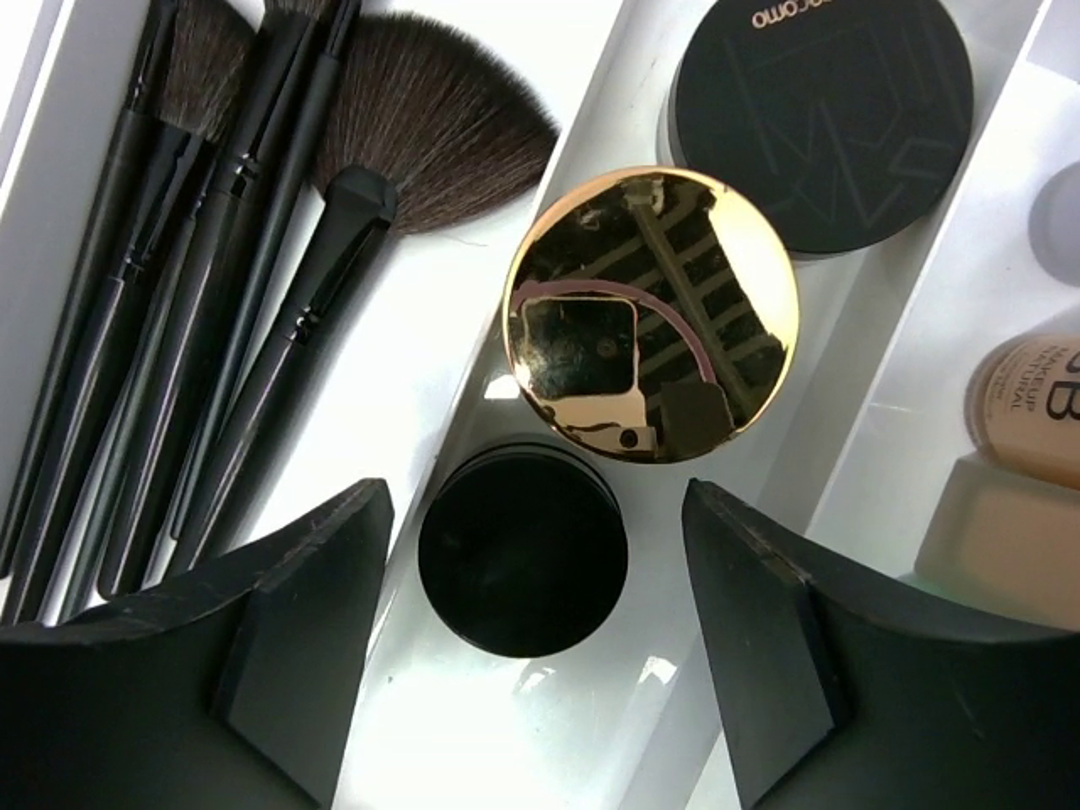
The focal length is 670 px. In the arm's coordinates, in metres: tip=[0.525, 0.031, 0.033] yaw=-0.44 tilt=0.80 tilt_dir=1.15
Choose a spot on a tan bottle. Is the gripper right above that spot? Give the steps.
Tan bottle: pixel (1020, 405)
Where the gripper would land: (534, 495)
Offset right in the picture ≈ 0.110 m
Offset up in the picture ≈ 0.020 m
Picture right, in the arm's axes = (cos(yaw), sin(yaw)) = (cos(-0.44), sin(-0.44)) = (0.905, -0.426)
Picture up, in the arm's axes = (-sin(yaw), cos(yaw)) = (0.426, 0.905)
Move = offset right × picture right + offset up × picture up = 0.110 × (0.905, -0.426) + 0.020 × (0.426, 0.905) = (0.108, -0.029) m
Target = tip + move = (0.525, 0.031) + (0.108, -0.029) = (0.633, 0.002) m
Length of the move = √(0.108² + (-0.029)²) = 0.112 m
Lined up (within 0.02 m)? 0.112 ≥ 0.02, so no
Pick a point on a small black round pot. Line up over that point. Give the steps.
Small black round pot: pixel (522, 549)
Where the gripper would land: (534, 495)
Offset right in the picture ≈ -0.002 m
Offset up in the picture ≈ -0.009 m
Picture right, in the arm's axes = (cos(yaw), sin(yaw)) = (cos(-0.44), sin(-0.44)) = (0.905, -0.426)
Picture up, in the arm's axes = (-sin(yaw), cos(yaw)) = (0.426, 0.905)
Move = offset right × picture right + offset up × picture up = -0.002 × (0.905, -0.426) + (-0.009) × (0.426, 0.905) = (-0.006, -0.007) m
Target = tip + move = (0.525, 0.031) + (-0.006, -0.007) = (0.519, 0.024) m
Length of the move = √((-0.006)² + (-0.007)²) = 0.009 m
Lined up to begin with (within 0.02 m)? 0.009 < 0.02, so yes
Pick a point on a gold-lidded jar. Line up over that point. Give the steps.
Gold-lidded jar: pixel (653, 314)
Where the gripper would land: (534, 495)
Offset right in the picture ≈ 0.023 m
Offset up in the picture ≈ 0.038 m
Picture right, in the arm's axes = (cos(yaw), sin(yaw)) = (cos(-0.44), sin(-0.44)) = (0.905, -0.426)
Picture up, in the arm's axes = (-sin(yaw), cos(yaw)) = (0.426, 0.905)
Move = offset right × picture right + offset up × picture up = 0.023 × (0.905, -0.426) + 0.038 × (0.426, 0.905) = (0.037, 0.025) m
Target = tip + move = (0.525, 0.031) + (0.037, 0.025) = (0.562, 0.056) m
Length of the move = √(0.037² + 0.025²) = 0.045 m
Lined up to begin with (within 0.02 m)? 0.045 ≥ 0.02, so no
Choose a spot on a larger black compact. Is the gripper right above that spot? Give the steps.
Larger black compact: pixel (822, 105)
Where the gripper would land: (534, 495)
Offset right in the picture ≈ 0.060 m
Offset up in the picture ≈ 0.084 m
Picture right, in the arm's axes = (cos(yaw), sin(yaw)) = (cos(-0.44), sin(-0.44)) = (0.905, -0.426)
Picture up, in the arm's axes = (-sin(yaw), cos(yaw)) = (0.426, 0.905)
Move = offset right × picture right + offset up × picture up = 0.060 × (0.905, -0.426) + 0.084 × (0.426, 0.905) = (0.090, 0.050) m
Target = tip + move = (0.525, 0.031) + (0.090, 0.050) = (0.615, 0.081) m
Length of the move = √(0.090² + 0.050²) = 0.103 m
Lined up (within 0.02 m)? 0.103 ≥ 0.02, so no
